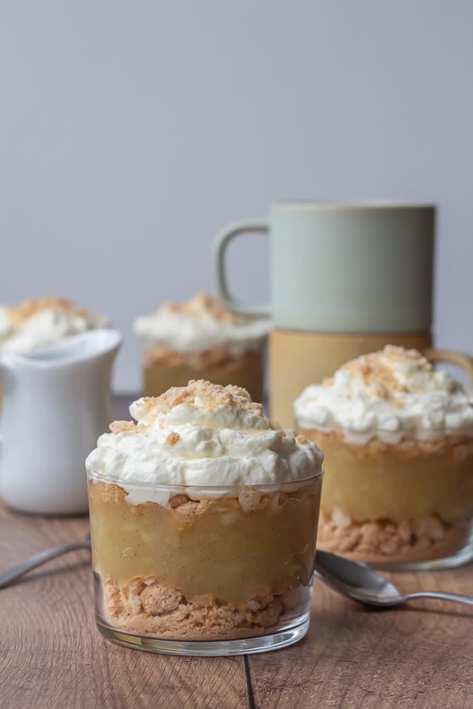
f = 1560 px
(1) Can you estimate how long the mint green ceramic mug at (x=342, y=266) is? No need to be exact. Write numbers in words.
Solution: eleven centimetres
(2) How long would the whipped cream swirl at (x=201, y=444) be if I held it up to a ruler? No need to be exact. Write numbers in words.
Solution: eight centimetres
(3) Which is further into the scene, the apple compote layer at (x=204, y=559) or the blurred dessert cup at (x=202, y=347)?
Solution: the blurred dessert cup
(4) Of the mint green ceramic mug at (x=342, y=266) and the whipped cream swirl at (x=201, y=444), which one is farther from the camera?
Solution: the mint green ceramic mug
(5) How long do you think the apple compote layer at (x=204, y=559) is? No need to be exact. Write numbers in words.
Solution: eight centimetres
